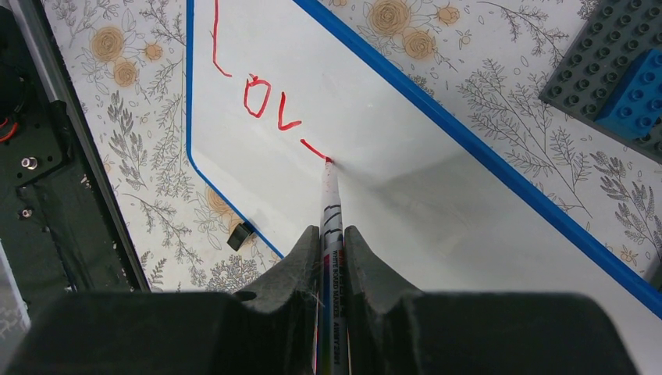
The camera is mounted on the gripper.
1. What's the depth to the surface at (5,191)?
About 36.7cm
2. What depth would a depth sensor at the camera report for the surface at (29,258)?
About 36.0cm
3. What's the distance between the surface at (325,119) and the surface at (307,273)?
About 10.3cm
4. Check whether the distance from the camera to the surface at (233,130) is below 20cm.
No
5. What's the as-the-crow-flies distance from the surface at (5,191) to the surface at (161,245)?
About 19.3cm
